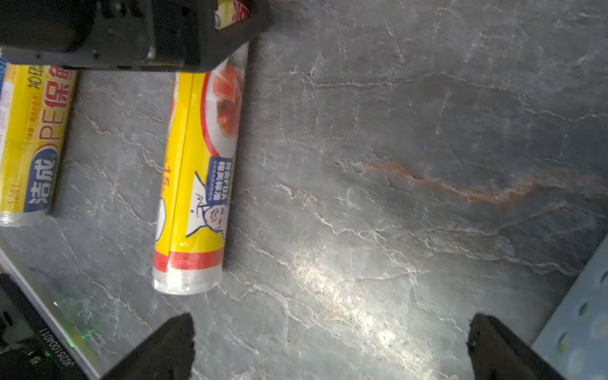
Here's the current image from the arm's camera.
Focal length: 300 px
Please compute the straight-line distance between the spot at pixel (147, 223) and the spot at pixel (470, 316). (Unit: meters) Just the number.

0.222

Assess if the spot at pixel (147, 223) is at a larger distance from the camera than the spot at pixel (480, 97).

yes

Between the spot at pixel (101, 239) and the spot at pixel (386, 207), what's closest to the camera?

spot at pixel (386, 207)

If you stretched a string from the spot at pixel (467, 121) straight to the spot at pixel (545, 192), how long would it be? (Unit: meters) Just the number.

0.047

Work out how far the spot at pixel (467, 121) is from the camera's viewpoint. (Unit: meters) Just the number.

0.146

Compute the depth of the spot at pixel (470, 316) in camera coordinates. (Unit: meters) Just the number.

0.152

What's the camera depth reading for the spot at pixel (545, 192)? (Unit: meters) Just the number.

0.135

